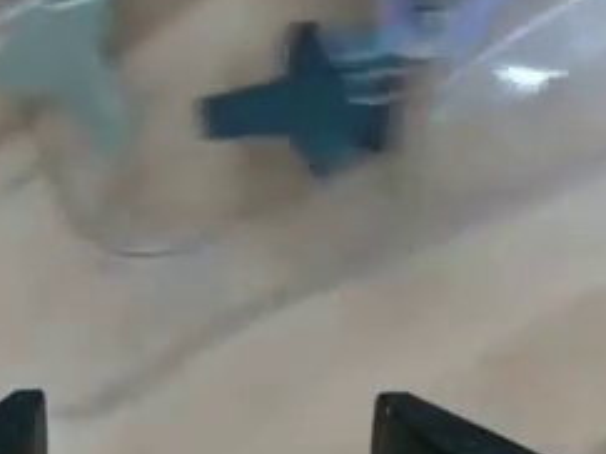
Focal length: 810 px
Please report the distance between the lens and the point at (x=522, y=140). Approximately 25.2 cm.
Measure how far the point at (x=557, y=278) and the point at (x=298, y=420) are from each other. approx 8.8 cm
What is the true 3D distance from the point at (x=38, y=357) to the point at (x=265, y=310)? Roughly 7.7 cm.
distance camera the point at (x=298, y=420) 26.1 cm, roughly.
